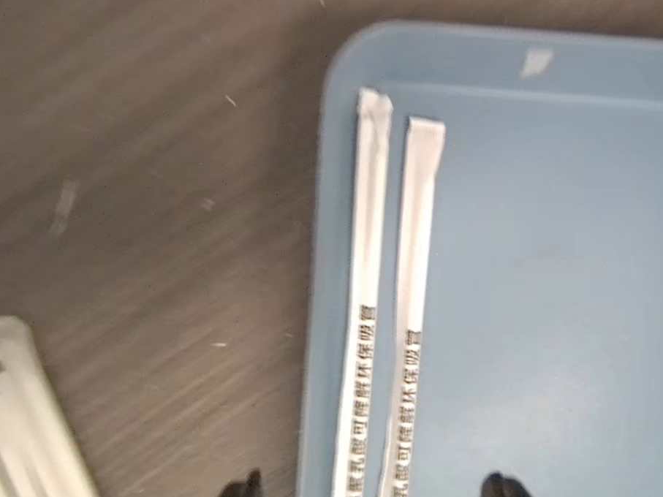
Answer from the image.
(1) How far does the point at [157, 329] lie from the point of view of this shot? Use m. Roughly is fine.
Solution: 0.22
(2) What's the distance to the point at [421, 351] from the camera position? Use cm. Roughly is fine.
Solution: 20
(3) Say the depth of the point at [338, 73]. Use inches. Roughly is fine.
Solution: 7
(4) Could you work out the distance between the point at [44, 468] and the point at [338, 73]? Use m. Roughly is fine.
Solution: 0.20
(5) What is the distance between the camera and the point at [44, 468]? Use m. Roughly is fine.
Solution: 0.22
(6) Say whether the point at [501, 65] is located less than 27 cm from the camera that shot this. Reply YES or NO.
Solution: YES
